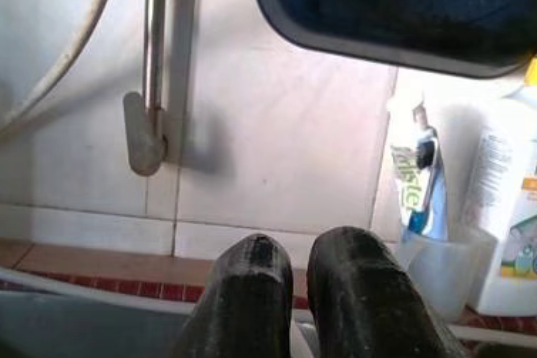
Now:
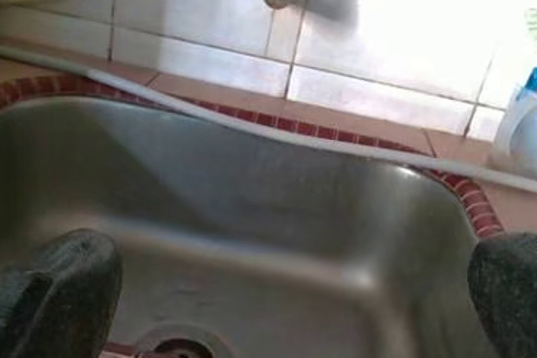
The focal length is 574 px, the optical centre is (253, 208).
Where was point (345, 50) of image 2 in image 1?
[228, 201]
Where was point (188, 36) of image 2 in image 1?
[61, 203]
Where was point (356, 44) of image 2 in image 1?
[239, 194]
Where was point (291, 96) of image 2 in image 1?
[178, 253]
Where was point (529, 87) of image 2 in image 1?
[411, 230]
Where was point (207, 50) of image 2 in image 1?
[83, 216]
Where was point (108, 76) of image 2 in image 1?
out of view
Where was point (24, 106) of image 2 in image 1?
out of view
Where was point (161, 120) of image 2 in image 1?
[34, 304]
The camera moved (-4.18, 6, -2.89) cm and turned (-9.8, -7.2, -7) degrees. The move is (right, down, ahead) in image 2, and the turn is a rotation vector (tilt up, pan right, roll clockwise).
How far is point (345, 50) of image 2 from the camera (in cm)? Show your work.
In image 1: (228, 201)
Lens distortion: small
Without the rotation = (228, 201) rotated by (9.8, 7.2, 7) degrees = (308, 103)
Disparity in y = 103 − 50 = 53 px
Pixels from centre = 103 − 208 = -105 px
Depth = (focal length × move down − pixels from centre × move ahead) / disparity = (574 × 6 − (-105) × (-2.89)) / 53 = (3444 − 303.45) / 53 = 3140.55 / 53 = 59.3 cm
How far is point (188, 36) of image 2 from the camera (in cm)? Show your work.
In image 1: (61, 203)
Lens distortion: small
Without the rotation = (61, 203) rotated by (9.8, 7.2, 7) degrees = (143, 87)
Disparity in y = 87 − 36 = 51 px
Pixels from centre = 87 − 208 = -121 px
Depth = (focal length × move down − pixels from centre × move ahead) / disparity = (574 × 6 − (-121) × (-2.89)) / 51 = (3444 − 349.69) / 51 = 3094.31 / 51 = 60.7 cm
